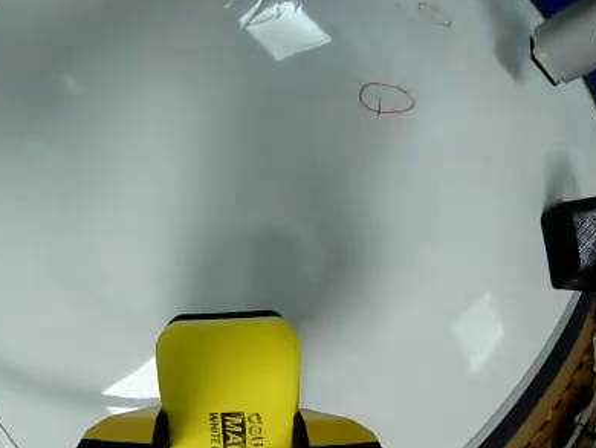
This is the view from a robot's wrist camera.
nearest pick (the red circle at x=387, y=98, the eraser at x=226, y=427) ... eraser
measured distance point x=144, y=283 to point x=86, y=16 (centimeters) ... 20.4
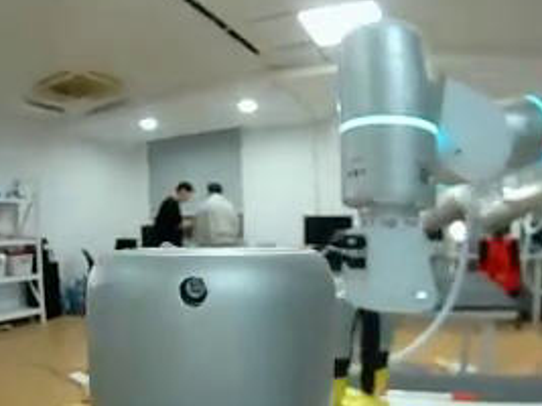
nearest pick (point x=242, y=29, point x=273, y=59) ... point x=242, y=29
measured distance point x=266, y=63 to point x=260, y=72 (centimeters) ... 20.0
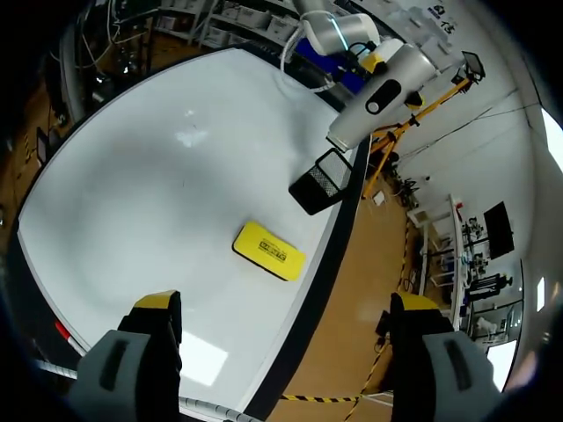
nearest pick (point x=422, y=248, point x=355, y=276) ... point x=355, y=276
measured distance the eraser at x=268, y=250 to point x=412, y=129 (centimeters) ... 247.4
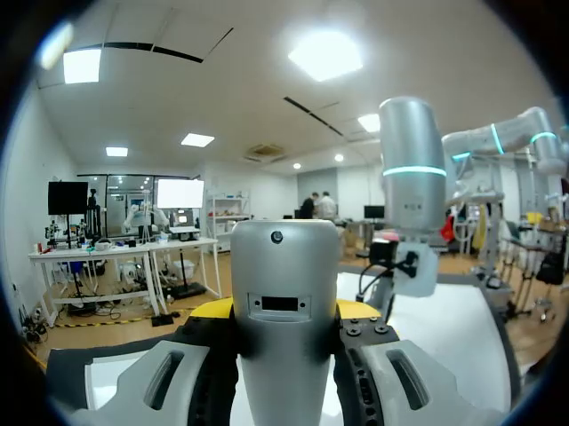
nearest pick (point x=172, y=106, the probe at x=284, y=265) ... probe at x=284, y=265
measured distance point x=298, y=155 to the probe at x=284, y=265 (centimeters) ... 495.0
